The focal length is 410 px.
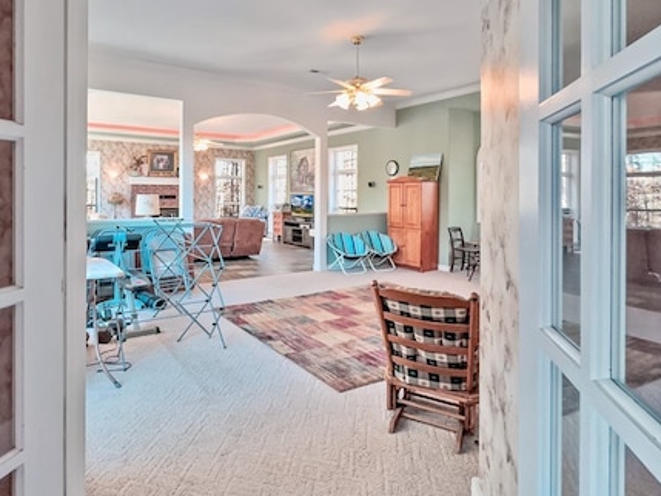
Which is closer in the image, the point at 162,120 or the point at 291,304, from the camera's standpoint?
the point at 291,304

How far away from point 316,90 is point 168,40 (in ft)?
8.90

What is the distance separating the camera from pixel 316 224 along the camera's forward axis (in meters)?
6.79

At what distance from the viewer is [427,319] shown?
222 cm

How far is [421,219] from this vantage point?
7.15 metres

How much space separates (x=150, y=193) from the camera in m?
9.95

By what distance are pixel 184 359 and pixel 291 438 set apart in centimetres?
131

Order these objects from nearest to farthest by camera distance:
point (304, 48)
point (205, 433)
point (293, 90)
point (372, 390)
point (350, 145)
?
point (205, 433) < point (372, 390) < point (304, 48) < point (293, 90) < point (350, 145)

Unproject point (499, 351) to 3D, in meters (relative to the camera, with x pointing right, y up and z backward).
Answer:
(0.50, -0.30, -1.39)

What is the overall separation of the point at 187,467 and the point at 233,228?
240 inches

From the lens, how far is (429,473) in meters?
2.16

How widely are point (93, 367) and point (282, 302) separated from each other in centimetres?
233

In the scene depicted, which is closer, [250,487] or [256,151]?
[250,487]

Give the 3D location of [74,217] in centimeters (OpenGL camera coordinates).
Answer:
(-64, 7, -95)

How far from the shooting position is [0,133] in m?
0.74

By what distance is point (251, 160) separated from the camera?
11991 millimetres

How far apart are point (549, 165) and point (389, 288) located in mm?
1452

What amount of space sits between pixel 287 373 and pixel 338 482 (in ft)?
3.81

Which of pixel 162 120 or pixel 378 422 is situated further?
pixel 162 120

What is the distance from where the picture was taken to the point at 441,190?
24.0 feet

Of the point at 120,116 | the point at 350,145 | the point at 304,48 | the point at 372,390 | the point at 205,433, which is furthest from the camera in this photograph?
the point at 350,145

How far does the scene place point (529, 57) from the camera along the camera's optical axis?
941 mm

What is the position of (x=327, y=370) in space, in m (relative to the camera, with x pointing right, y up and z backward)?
(-0.05, -0.89, -3.22)
